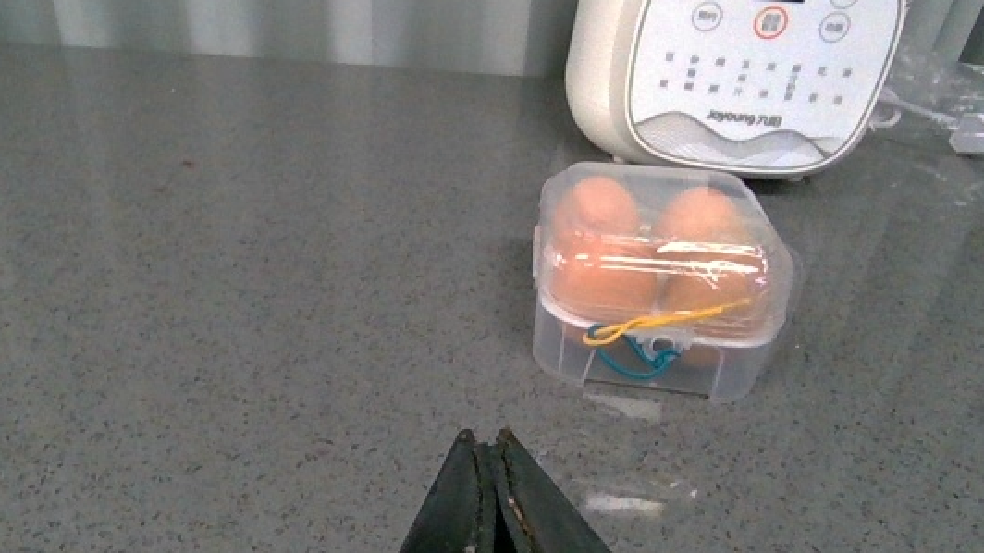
The image puts the box near (661, 263) at a depth of 296 millimeters.
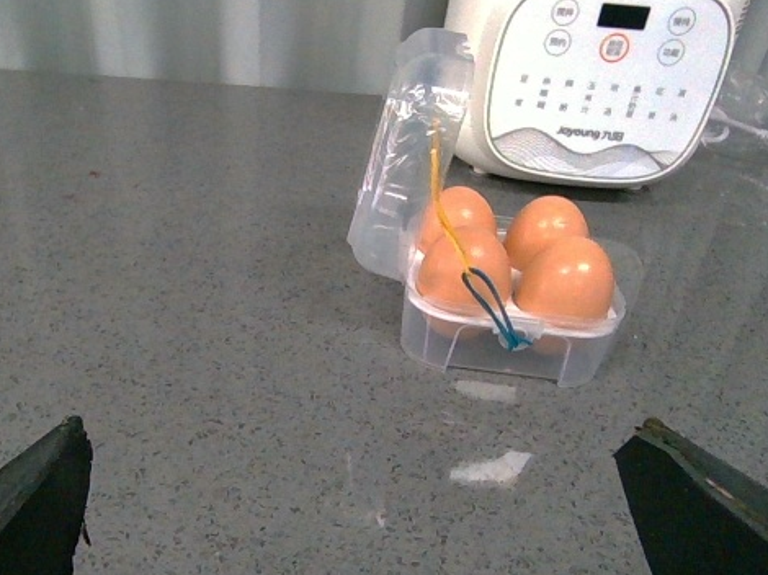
The image puts the white appliance near (600, 10) at a depth of 433 millimeters.
